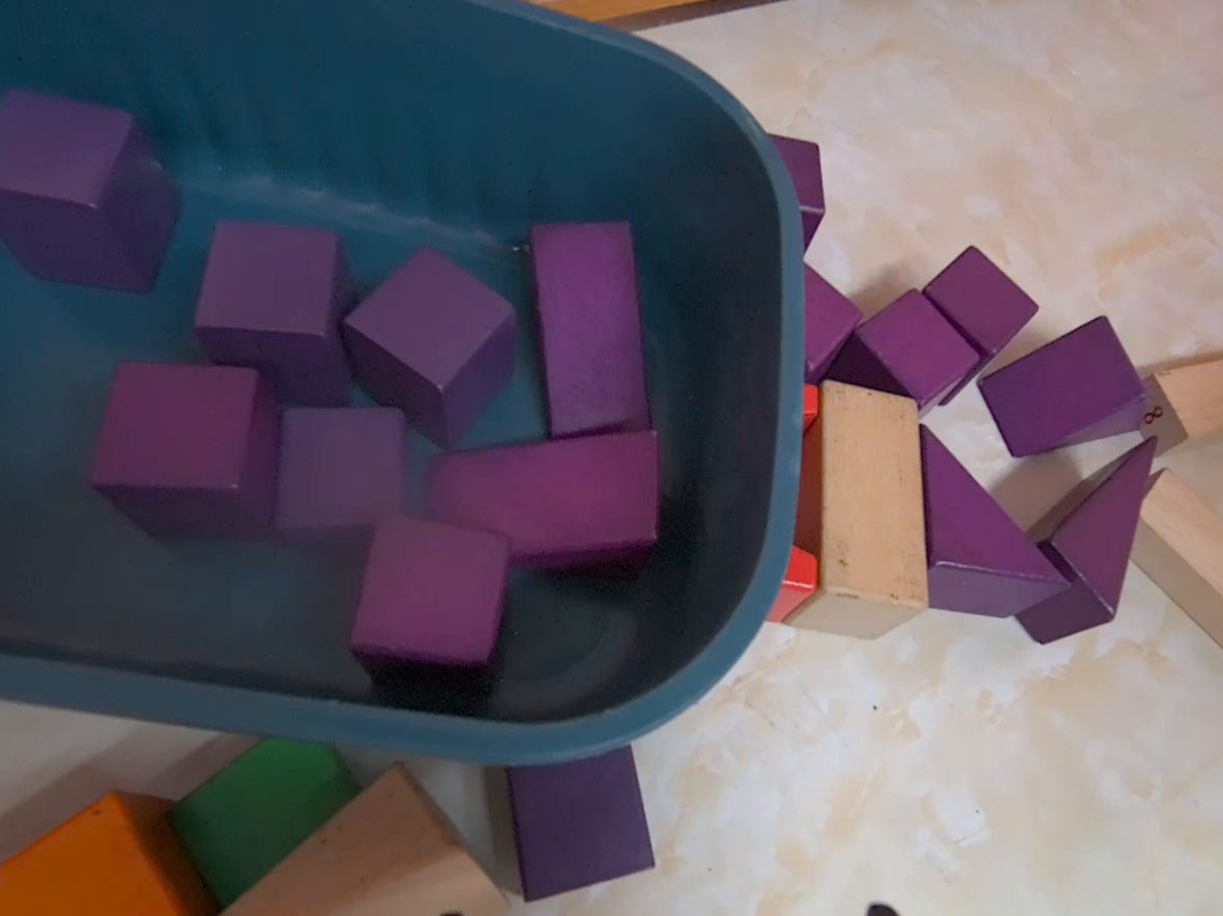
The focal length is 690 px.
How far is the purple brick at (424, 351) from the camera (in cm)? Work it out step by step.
Real size ≈ 4.0 cm
Edges: (382, 403), (482, 283)
Apparent size = sqrt((482 - 382)^2 + (403 - 283)^2) = 156 px
Depth = focal length * real size / apparent size = 690 * 4.0 / 156 = 17.7 cm
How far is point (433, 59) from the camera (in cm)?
17.3
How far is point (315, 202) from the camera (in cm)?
20.7
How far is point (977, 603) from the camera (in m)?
0.20
